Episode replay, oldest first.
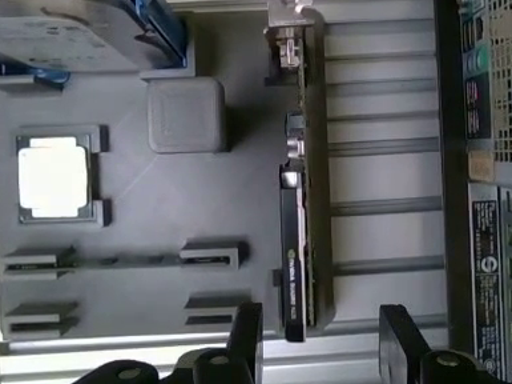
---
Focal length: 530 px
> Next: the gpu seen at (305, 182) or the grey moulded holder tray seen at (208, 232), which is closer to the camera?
the gpu
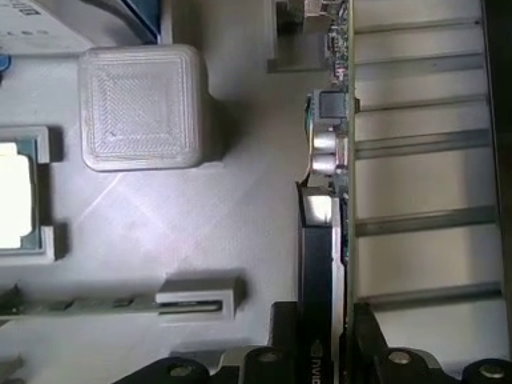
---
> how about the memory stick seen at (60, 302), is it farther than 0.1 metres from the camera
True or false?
true
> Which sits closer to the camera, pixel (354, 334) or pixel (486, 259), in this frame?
pixel (354, 334)
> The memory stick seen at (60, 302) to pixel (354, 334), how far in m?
roughly 0.172 metres
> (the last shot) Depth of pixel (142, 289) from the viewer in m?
roughly 0.265 metres
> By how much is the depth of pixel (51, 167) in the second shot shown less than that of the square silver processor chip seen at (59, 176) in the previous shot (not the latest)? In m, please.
0.068 metres
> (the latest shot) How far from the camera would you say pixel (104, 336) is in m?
roughly 0.267 metres
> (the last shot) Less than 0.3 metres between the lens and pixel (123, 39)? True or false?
true
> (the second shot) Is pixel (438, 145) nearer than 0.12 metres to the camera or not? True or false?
false
